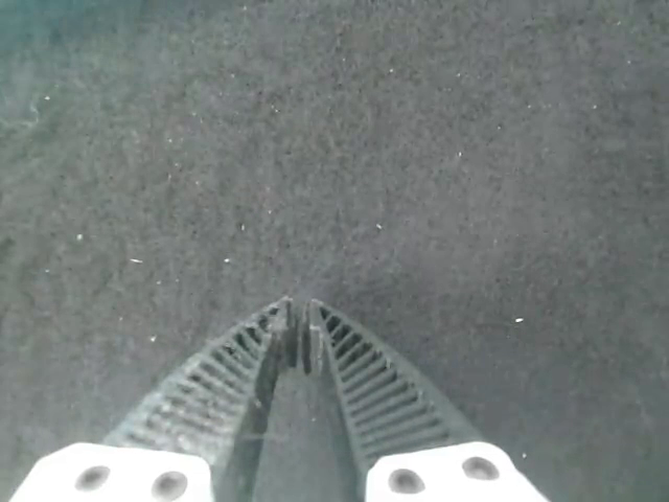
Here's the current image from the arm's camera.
What's the depth of point (608, 378) in this frame? Tell me briefly.
=> Around 13.2 cm.
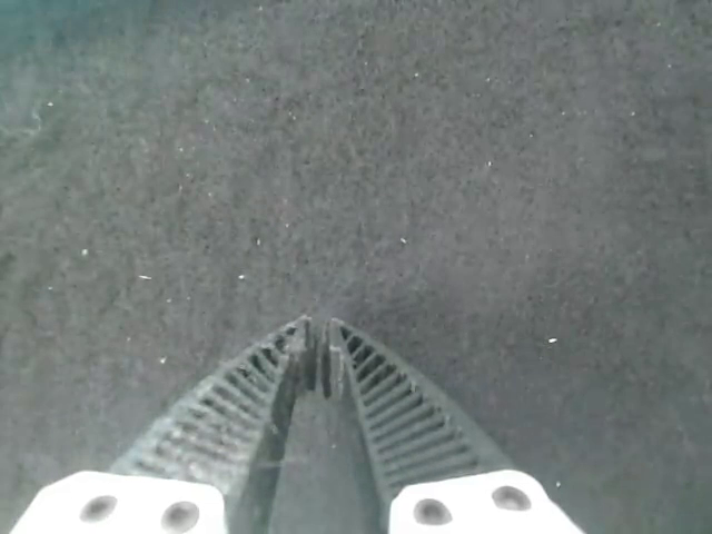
What's the depth of point (492, 456) in this frame? Tell me briefly.
=> Around 8.3 cm.
